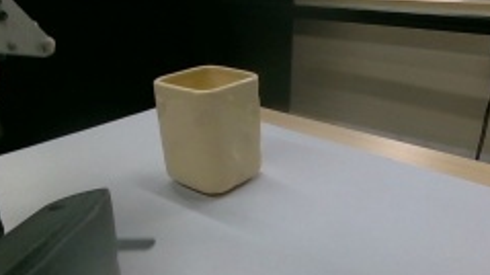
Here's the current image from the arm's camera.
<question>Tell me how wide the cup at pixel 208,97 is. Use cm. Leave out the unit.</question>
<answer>10.0</answer>
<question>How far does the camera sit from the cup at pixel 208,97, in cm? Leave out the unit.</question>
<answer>39.8</answer>
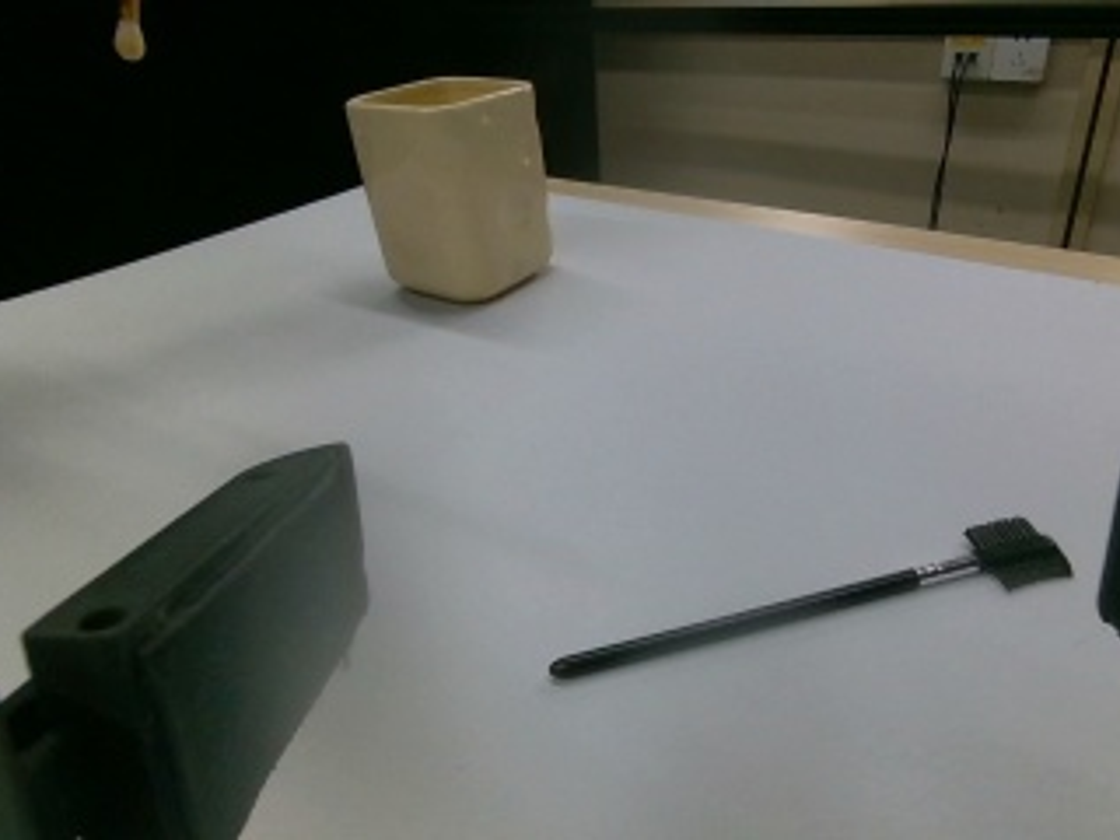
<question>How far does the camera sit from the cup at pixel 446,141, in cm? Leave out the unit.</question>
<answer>38.6</answer>
